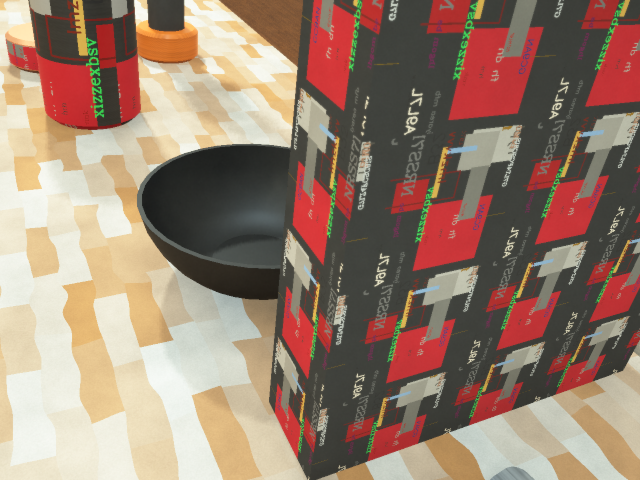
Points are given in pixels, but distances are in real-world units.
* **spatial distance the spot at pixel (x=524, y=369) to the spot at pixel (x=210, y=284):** 17.8 centimeters
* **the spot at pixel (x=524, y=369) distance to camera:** 31.8 centimeters
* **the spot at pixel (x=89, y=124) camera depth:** 56.1 centimeters
